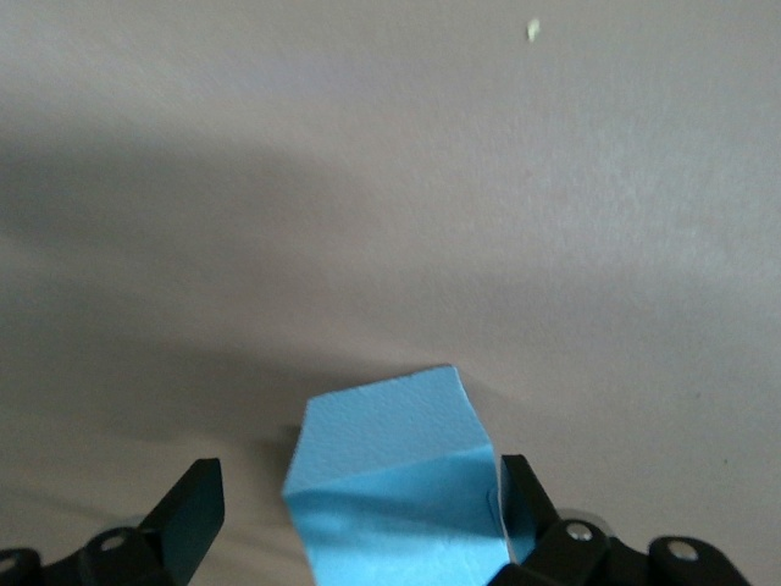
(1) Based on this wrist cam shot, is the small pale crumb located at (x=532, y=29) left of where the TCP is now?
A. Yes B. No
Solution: B. No
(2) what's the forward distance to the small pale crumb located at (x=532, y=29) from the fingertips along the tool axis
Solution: 9 mm
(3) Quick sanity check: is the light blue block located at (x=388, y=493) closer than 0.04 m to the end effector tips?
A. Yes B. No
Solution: A. Yes
